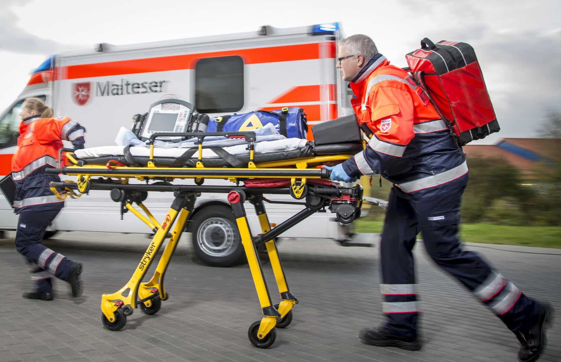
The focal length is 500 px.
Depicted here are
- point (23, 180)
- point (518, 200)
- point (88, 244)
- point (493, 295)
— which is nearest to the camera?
point (493, 295)

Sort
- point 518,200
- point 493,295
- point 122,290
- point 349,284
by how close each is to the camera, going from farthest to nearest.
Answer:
point 518,200
point 349,284
point 122,290
point 493,295

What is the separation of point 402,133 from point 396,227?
2.71 ft

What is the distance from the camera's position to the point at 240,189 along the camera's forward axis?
11.9 feet

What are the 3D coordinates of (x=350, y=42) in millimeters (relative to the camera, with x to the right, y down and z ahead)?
(489, -971, 3522)

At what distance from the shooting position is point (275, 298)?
4.92 m

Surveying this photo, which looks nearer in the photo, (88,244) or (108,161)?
(108,161)

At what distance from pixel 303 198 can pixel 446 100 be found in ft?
3.76

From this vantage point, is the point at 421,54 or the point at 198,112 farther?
the point at 198,112

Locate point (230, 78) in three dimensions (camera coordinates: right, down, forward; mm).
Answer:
(-694, -1410, 6898)

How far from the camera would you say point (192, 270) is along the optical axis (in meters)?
6.57

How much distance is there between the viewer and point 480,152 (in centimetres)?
1222

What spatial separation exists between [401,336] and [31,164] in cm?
361

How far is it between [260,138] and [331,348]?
1.58 meters

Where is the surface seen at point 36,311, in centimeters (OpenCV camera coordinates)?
(-210, 112, 429)

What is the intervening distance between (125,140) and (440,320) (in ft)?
9.89

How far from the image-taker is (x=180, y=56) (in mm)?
7133

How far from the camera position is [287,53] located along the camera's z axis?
6689 millimetres

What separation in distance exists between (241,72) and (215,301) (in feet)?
11.0

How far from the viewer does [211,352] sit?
335 centimetres

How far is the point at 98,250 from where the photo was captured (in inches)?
334

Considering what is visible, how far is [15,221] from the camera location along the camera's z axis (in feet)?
26.0
